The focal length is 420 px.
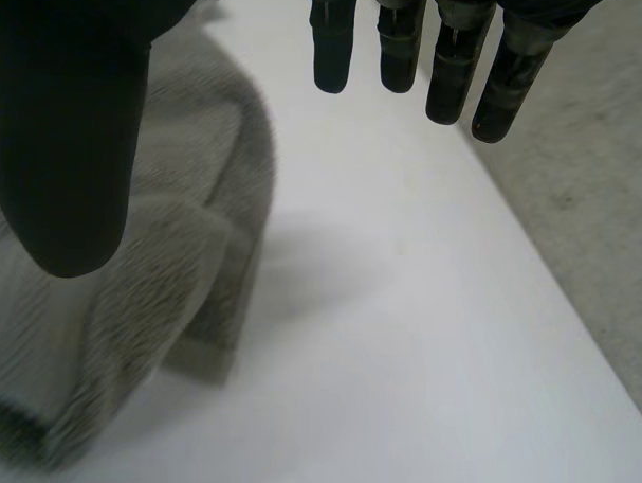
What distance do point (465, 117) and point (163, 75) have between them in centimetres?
55.3

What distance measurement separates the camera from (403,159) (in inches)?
20.02

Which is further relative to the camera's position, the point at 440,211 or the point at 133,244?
the point at 440,211

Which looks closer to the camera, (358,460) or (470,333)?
(358,460)

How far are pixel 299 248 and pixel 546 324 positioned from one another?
378 mm

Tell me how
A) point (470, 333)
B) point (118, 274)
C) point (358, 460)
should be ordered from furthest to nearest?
point (470, 333)
point (358, 460)
point (118, 274)

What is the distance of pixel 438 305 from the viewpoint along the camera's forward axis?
401mm

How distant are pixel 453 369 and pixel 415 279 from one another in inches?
3.41

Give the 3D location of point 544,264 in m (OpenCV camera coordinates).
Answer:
(0.342, 0.035, 0.639)

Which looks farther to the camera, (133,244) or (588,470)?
(588,470)

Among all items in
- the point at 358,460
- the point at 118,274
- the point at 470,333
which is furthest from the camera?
the point at 470,333

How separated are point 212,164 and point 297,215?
0.09m

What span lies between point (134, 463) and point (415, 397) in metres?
0.21

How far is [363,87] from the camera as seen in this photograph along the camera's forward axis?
0.54 m

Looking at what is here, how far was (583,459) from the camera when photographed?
1.401 feet

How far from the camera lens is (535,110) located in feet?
2.04

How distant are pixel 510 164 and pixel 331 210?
1.373ft

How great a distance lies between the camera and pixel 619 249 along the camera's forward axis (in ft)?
1.89

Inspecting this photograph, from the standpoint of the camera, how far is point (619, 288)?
1.909 ft

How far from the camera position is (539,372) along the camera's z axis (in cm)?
45.9

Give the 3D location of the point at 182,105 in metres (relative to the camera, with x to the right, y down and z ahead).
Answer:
(-0.093, -0.091, 0.277)

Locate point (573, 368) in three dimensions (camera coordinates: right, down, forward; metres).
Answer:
(0.314, 0.157, 0.519)

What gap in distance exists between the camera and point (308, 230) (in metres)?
0.34
